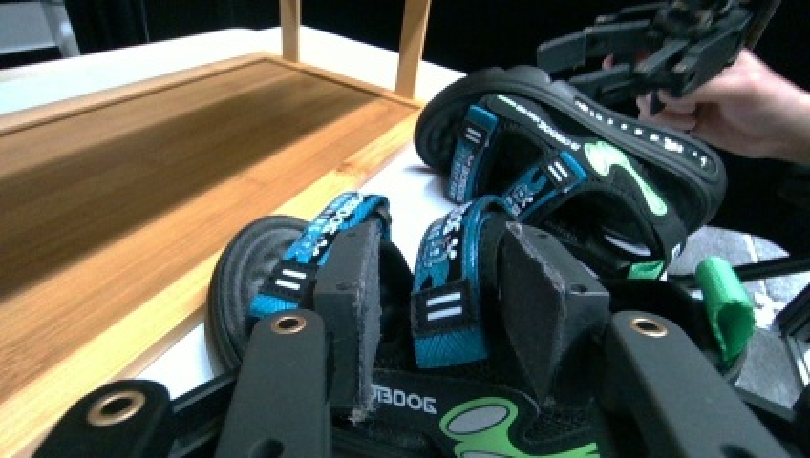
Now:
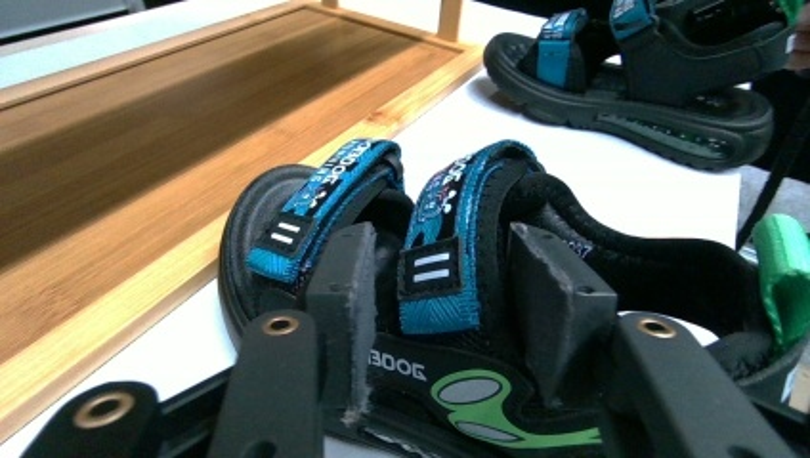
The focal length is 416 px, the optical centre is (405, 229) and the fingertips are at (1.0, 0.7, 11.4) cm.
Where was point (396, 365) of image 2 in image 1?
[407, 400]
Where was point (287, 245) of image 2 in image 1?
[294, 290]
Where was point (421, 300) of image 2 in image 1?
[436, 336]
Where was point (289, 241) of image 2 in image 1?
[295, 287]
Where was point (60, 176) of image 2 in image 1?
[12, 225]
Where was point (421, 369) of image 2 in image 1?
[431, 402]
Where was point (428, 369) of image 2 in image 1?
[439, 401]
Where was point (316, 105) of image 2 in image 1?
[284, 155]
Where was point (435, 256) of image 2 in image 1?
[446, 296]
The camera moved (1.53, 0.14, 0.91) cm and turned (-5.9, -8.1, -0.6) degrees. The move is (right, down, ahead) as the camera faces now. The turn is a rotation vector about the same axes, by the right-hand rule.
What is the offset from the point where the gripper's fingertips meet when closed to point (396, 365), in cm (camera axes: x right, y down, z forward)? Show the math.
Match in image 1: (407, 400)
Lens distortion: small
Corrected for the turn = (407, 400) rotated by (5.9, 8.1, 0.6) degrees = (464, 354)
Disparity in x = 464 - 396 = 68 px
Pixels from centre = 464 - 405 = 59 px
Depth = (focal length * move right - pixels from centre * move ahead) / disparity = (416 * 1.53 - 59 * 0.91) / 68 = (636.48 - 53.69) / 68 = 582.79 / 68 = 8.6 cm
Right of the camera = (x - centre x) * depth / focal length = (396 - 405) * 8.6 / 416 = -0.2 cm
Down from the camera = (y - centre y) * depth / focal length = (365 - 229) * 8.6 / 416 = 2.8 cm
From the fingertips = (right, down, depth) - fingertips = (-0.2, 2.8, 8.6) - (1.0, 0.7, 11.4) = (-1.2, 2.1, -2.8) cm
If I closed now, would that point be between the fingertips? maybe
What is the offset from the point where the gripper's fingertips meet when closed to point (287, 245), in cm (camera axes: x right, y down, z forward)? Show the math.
Match in image 1: (294, 290)
Lens distortion: small
Corrected for the turn = (294, 290) rotated by (5.9, 8.1, 0.6) degrees = (355, 245)
Disparity in x = 355 - 287 = 68 px
Pixels from centre = 355 - 405 = -50 px
Depth = (focal length * move right - pixels from centre * move ahead) / disparity = (416 * 1.53 - (-50) * 0.91) / 68 = (636.48 - (-45.5)) / 68 = 681.98 / 68 = 10.0 cm
Right of the camera = (x - centre x) * depth / focal length = (287 - 405) * 10.0 / 416 = -2.8 cm
Down from the camera = (y - centre y) * depth / focal length = (245 - 229) * 10.0 / 416 = 0.4 cm
From the fingertips = (right, down, depth) - fingertips = (-2.8, 0.4, 10.0) - (1.0, 0.7, 11.4) = (-3.8, -0.3, -1.4) cm
If I closed now, would that point be between the fingertips? maybe
